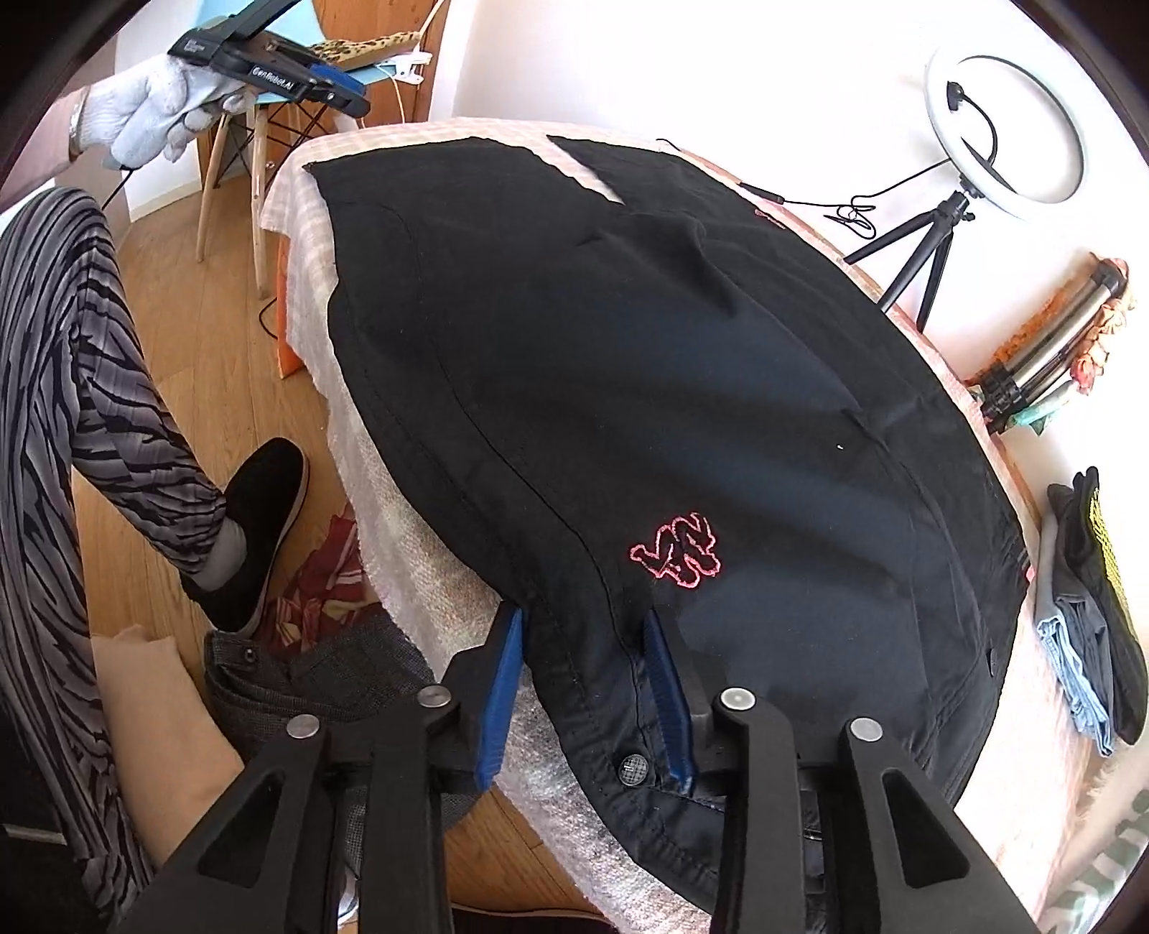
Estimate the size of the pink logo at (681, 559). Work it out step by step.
Real size ≈ 2.3 cm
Opposite edges: (660, 524), (697, 586)
Size in the image = sqrt((697 - 660)^2 + (586 - 524)^2) = 72 px
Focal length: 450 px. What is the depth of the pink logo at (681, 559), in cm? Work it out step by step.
Depth = focal length * real size / size in the image = 450 * 2.3 / 72 = 14.4 cm
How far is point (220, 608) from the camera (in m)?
0.335
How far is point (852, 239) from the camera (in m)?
0.452
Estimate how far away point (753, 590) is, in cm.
13.9
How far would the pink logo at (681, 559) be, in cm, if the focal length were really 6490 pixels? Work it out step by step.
Depth = focal length * real size / size in the image = 6490 * 2.3 / 72 = 207.3 cm
